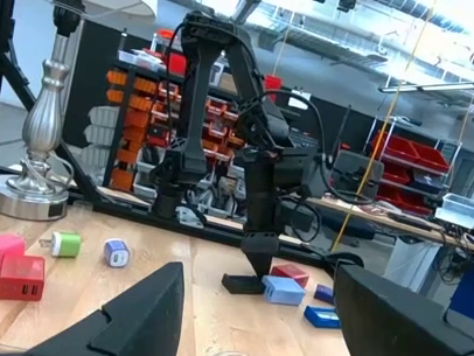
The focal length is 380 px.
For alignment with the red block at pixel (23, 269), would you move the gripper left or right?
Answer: left
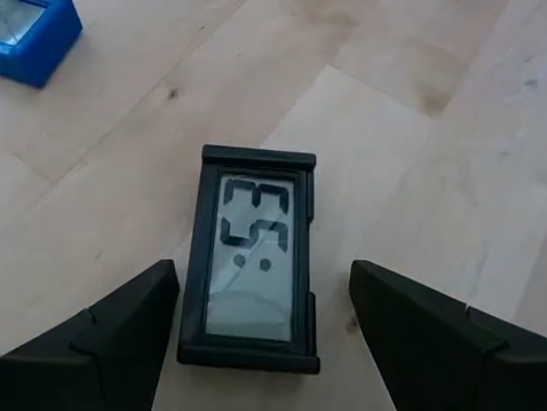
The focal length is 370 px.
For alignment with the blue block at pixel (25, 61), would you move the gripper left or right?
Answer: left
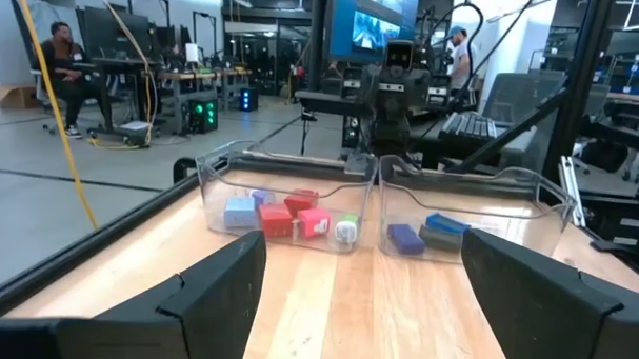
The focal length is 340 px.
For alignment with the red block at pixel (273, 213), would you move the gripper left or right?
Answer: left
